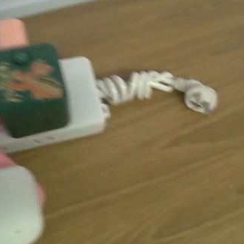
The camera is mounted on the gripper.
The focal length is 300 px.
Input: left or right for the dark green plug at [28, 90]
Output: left
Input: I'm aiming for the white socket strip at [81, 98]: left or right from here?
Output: left
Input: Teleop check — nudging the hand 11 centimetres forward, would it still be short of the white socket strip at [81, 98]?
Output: yes
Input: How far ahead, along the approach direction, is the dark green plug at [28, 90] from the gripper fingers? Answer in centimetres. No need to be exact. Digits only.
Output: 14
